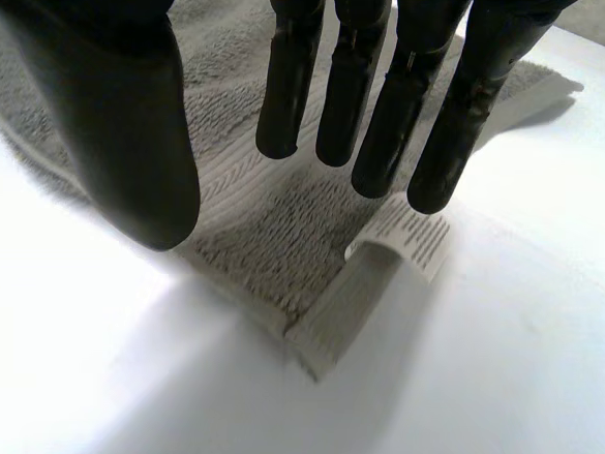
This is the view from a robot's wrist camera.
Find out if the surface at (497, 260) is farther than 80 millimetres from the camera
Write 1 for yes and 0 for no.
1
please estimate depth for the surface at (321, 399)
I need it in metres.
It's 0.141 metres away.
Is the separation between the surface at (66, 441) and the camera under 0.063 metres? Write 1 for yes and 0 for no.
0
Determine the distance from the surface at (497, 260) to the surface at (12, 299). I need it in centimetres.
About 20.8 centimetres, straight-line.
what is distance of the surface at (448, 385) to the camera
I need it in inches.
Looks like 6.0 inches.
